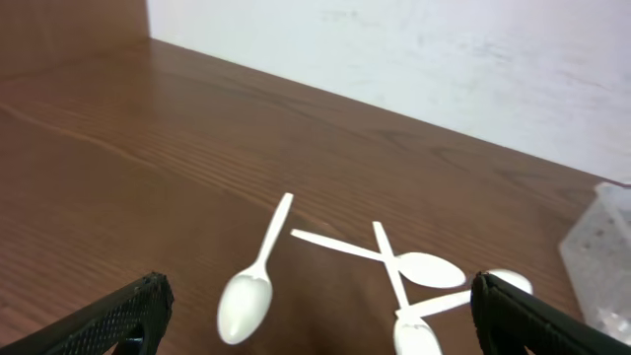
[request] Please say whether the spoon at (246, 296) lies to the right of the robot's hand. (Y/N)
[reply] N
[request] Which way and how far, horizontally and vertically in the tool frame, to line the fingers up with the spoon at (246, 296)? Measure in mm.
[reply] Left by 55 mm / down by 122 mm.
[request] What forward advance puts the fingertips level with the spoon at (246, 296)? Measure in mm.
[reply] Roughly 114 mm.
